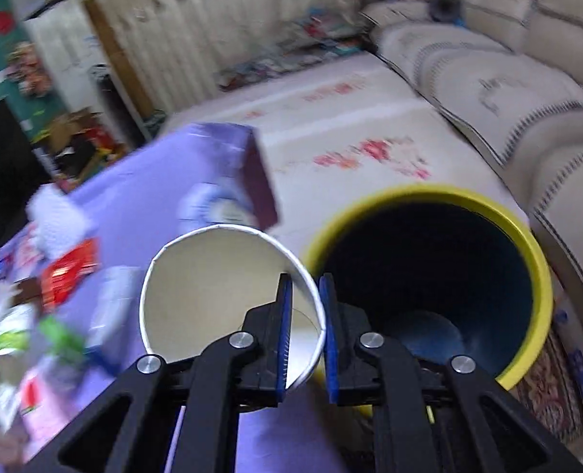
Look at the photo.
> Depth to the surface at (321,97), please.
Maybe 1.62 m.
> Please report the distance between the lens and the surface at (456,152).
Around 0.98 m.
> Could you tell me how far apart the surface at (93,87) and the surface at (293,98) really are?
The distance is about 1.78 m.
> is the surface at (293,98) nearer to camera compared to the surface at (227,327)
no
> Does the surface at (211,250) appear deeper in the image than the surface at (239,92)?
no
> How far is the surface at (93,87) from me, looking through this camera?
Looks like 1.88 m.
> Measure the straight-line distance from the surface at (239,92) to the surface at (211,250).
The distance is about 2.39 m.
